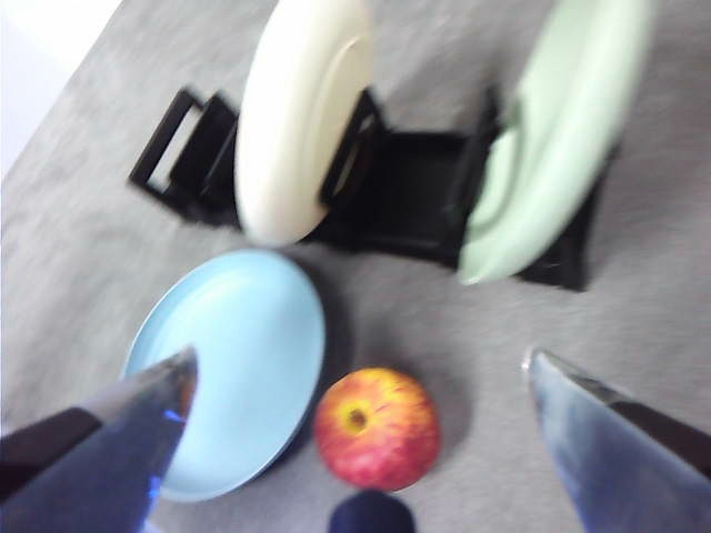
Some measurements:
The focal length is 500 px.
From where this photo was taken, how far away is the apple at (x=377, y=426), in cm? 27.8 cm
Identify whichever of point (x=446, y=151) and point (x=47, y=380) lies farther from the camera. Point (x=47, y=380)
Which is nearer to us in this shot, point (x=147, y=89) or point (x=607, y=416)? Point (x=607, y=416)
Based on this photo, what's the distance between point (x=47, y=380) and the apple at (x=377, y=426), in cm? 40.6 cm
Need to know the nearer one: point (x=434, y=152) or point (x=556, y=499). Point (x=556, y=499)
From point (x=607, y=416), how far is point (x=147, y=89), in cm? 73.9 cm
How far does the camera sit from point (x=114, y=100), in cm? 71.8 cm
